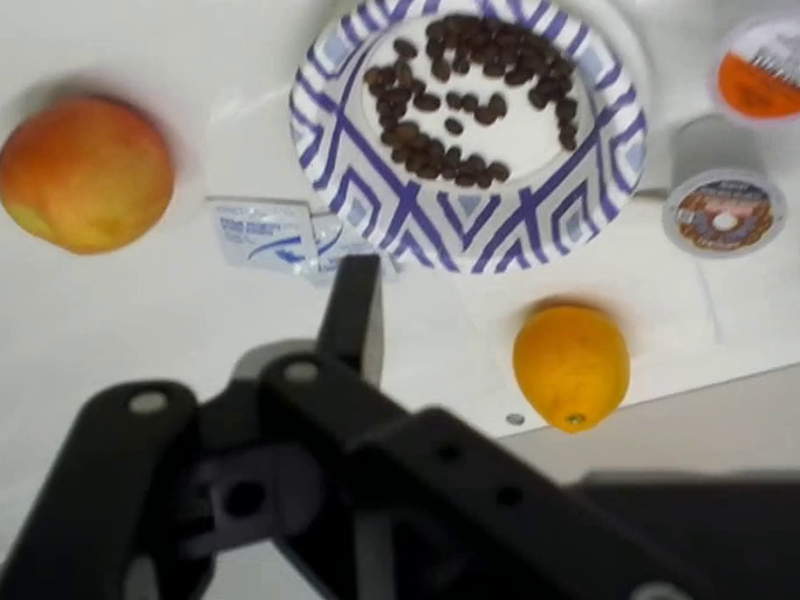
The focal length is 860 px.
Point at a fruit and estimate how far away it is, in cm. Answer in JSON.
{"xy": [81, 164], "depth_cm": 38.6}
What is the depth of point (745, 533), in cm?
8.8
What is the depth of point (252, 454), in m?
0.112
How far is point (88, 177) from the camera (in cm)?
38.6
